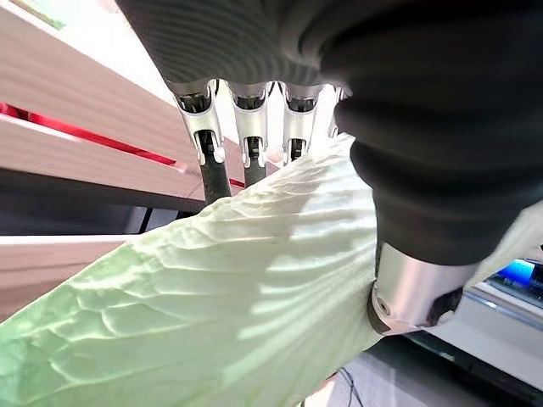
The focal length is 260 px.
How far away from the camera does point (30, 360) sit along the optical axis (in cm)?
8.5

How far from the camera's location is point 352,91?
2.42 inches

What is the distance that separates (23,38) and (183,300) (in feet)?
0.85

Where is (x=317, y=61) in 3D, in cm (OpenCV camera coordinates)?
(0.9, -3.7, 6.3)

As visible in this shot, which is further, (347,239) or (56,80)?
(56,80)

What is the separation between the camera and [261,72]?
8.3 centimetres

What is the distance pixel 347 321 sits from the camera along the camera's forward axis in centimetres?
10.1

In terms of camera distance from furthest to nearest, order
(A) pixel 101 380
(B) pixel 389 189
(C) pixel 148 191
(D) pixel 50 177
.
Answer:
(C) pixel 148 191
(D) pixel 50 177
(A) pixel 101 380
(B) pixel 389 189

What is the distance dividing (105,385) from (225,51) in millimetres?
107

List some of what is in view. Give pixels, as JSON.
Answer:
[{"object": "cabbage", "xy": [212, 313]}]

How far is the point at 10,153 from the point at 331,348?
34.4 centimetres

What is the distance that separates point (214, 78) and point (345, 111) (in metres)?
0.05

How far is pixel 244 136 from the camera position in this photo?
15.5 cm

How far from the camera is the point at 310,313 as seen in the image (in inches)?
3.85

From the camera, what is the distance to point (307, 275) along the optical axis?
4.09 inches

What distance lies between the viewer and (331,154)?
14.3cm

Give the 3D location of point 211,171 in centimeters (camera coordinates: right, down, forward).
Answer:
(-3.8, -2.7, 15.3)

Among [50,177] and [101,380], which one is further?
[50,177]
